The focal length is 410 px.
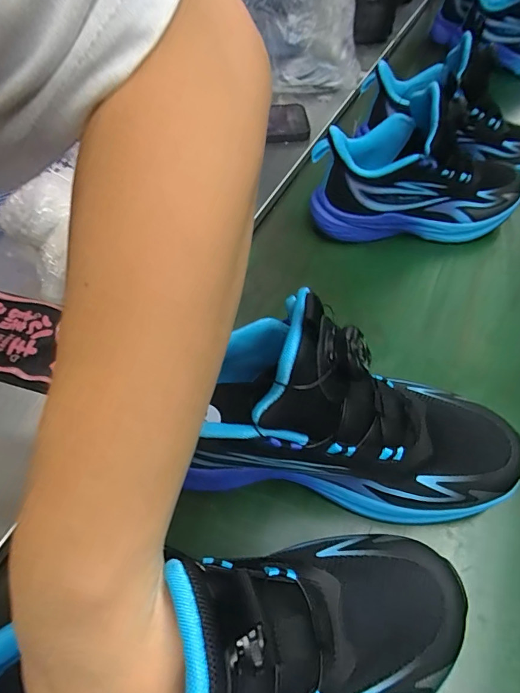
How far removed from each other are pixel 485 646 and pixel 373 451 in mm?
145

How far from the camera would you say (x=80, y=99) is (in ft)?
0.406

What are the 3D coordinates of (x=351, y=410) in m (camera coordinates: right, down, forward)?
(0.053, 0.037, 0.236)

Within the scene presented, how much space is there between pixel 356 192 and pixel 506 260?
19.2 cm

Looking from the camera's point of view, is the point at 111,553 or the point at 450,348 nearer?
the point at 111,553

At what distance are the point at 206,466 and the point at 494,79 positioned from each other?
32.31 inches

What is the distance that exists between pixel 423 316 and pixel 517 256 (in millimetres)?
160

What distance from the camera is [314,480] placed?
28.5 cm

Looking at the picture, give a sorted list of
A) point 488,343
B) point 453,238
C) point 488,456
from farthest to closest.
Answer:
point 453,238 > point 488,343 > point 488,456

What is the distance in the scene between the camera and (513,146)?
19.75 inches

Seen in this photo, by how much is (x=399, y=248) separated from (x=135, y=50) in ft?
1.292

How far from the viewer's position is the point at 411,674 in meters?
0.218

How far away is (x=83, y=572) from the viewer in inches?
5.09

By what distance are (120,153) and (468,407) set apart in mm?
275

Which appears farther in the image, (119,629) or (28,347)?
(28,347)

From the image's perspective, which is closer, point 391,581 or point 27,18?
point 27,18

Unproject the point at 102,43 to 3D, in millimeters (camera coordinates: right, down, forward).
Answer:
(-45, -87, 115)

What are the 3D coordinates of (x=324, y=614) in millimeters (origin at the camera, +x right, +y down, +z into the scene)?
(33, 136, 214)

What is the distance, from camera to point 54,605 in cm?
13.4

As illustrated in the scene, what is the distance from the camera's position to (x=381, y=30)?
756 mm

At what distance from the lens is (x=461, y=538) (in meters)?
0.296

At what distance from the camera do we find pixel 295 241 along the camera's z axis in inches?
18.54

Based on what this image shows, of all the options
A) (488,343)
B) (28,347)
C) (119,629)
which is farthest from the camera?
(488,343)
